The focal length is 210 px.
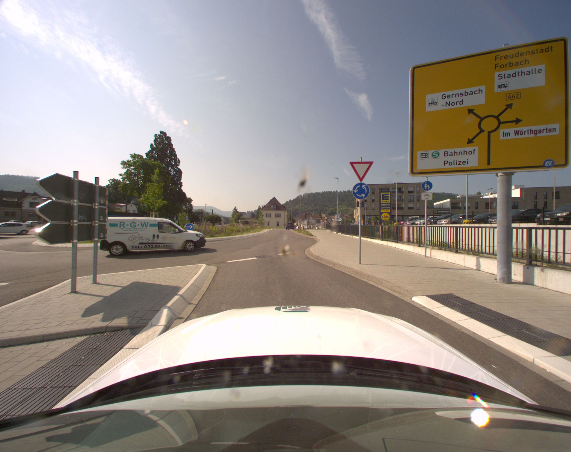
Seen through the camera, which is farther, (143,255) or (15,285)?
(143,255)

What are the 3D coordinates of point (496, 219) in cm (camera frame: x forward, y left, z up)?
(1595, -1544, 36)

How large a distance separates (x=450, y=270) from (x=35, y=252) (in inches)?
739

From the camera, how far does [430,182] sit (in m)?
8.87

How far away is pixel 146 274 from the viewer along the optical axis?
582cm

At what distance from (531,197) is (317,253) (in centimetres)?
10128

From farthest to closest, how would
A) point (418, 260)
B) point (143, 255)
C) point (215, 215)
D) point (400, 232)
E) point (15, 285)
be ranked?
point (215, 215), point (400, 232), point (143, 255), point (418, 260), point (15, 285)

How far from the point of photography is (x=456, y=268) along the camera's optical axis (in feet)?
21.3

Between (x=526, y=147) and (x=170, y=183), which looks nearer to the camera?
(x=526, y=147)

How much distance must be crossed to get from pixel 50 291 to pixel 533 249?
21890 millimetres

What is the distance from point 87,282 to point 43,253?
9.80m

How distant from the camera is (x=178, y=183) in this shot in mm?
63456

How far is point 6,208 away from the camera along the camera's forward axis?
6742 cm

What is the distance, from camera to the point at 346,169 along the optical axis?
7.68 meters

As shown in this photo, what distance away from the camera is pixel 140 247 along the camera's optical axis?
34.5ft

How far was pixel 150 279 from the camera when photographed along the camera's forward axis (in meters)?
5.31

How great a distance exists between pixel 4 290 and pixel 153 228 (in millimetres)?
6589

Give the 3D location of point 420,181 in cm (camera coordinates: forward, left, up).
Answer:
(898, -551, 178)

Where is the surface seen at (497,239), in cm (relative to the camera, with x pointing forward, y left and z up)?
(1574, -1530, -109)

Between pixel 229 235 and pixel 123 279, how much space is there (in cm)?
1716

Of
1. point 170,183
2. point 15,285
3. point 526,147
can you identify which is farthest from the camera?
point 170,183

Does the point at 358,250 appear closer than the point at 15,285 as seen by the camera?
No

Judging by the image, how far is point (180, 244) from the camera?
11.2 m
